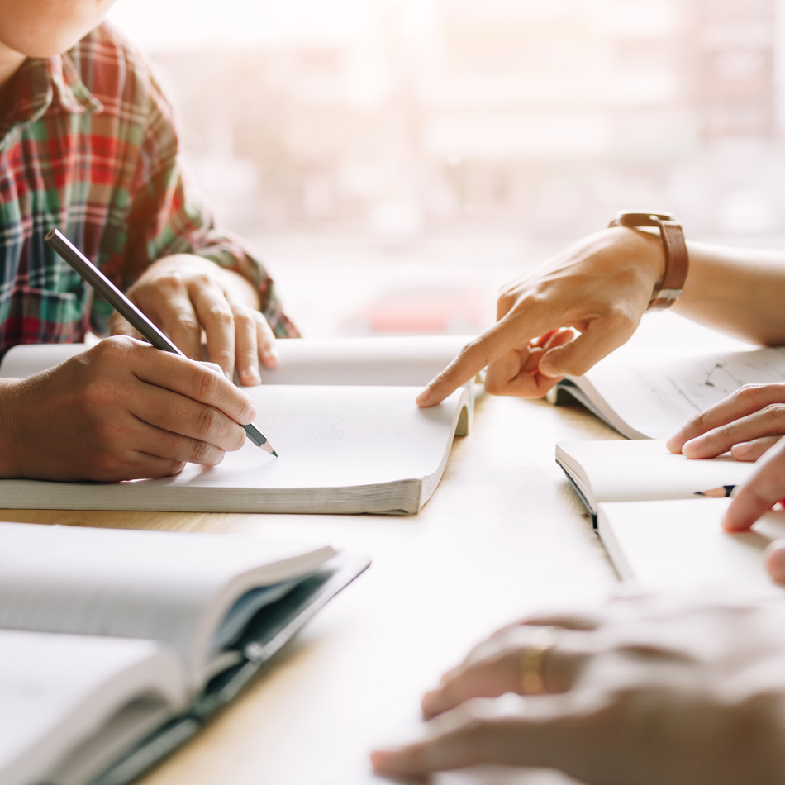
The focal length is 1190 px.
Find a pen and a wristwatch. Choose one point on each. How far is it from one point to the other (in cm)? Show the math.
Pen: pixel (130, 311), depth ≈ 57.2 cm
Wristwatch: pixel (672, 254), depth ≈ 73.9 cm
Gap in the image plane ≈ 30.4 cm
Depth gap = 73.9 - 57.2 = 16.7 cm
Straight-line distance = sqrt(gap in the image plane^2 + depth gap^2) = sqrt(30.4^2 + 16.7^2) = 34.7 cm
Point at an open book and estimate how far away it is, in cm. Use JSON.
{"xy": [642, 471], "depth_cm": 55.1}
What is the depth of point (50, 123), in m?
0.876
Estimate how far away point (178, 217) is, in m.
0.956
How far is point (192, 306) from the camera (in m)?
0.735
